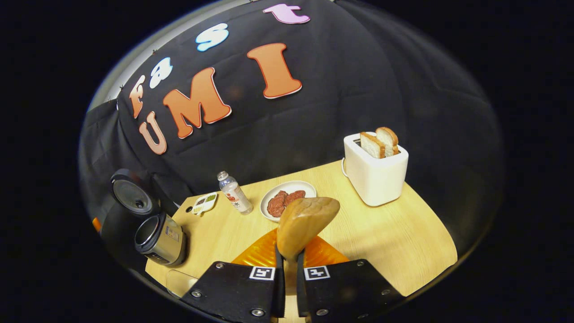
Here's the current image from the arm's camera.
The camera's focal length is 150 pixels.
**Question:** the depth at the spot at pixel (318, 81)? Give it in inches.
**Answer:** 19.6 in

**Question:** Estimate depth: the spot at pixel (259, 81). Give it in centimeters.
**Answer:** 49.9 cm

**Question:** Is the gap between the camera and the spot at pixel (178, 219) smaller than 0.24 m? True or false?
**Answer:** false

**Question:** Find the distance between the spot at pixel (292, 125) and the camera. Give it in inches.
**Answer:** 23.7 in

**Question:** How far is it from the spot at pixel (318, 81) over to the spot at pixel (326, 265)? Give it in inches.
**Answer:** 25.1 in

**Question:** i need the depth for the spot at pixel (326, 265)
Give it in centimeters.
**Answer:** 6.7 cm

